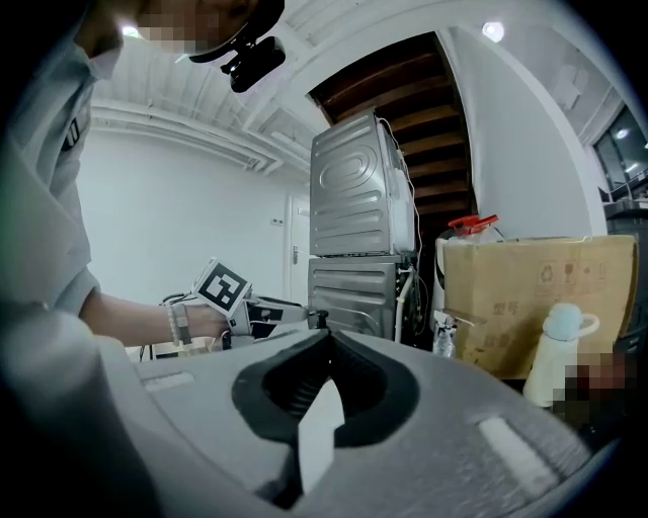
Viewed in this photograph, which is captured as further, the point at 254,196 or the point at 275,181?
the point at 275,181

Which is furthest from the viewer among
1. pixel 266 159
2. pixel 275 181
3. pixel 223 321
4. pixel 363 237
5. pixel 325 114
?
pixel 275 181

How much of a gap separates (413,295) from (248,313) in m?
0.815

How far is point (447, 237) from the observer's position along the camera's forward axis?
1.050 m

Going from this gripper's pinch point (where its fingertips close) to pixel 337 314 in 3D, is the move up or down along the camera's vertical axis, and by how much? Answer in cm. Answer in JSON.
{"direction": "down", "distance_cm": 26.3}

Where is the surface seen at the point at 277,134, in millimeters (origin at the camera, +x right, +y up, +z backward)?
(-595, 1423, -1500)

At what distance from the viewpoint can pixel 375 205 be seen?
669 millimetres

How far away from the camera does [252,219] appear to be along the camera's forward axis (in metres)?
2.098

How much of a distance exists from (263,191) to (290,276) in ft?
4.825

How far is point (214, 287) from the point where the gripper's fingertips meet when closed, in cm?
16.8

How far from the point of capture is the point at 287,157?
200.7 centimetres

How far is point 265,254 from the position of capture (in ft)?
7.401

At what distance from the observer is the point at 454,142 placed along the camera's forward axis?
1.042 metres

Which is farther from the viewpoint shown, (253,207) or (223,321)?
(253,207)

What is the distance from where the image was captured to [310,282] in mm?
901

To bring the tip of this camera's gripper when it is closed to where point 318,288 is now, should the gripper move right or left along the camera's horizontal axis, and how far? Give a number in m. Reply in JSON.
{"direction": "left", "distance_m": 0.047}

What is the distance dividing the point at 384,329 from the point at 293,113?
204.7cm

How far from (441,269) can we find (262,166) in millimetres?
2556

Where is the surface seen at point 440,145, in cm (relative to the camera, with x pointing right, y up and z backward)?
(113.0, 108.7, -113.0)

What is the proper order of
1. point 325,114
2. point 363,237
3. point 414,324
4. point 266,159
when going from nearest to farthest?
point 363,237 → point 414,324 → point 325,114 → point 266,159

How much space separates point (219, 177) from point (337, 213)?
6.374 feet

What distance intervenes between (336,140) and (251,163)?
5.725 feet

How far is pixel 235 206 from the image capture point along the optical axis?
189.1 cm

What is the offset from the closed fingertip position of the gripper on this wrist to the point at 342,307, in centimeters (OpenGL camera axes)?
(8.2, -21.8, -64.2)

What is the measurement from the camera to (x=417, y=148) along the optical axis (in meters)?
1.279

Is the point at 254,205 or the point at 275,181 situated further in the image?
the point at 275,181

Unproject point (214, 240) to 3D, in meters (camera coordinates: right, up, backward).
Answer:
(-1.432, 0.168, -1.664)
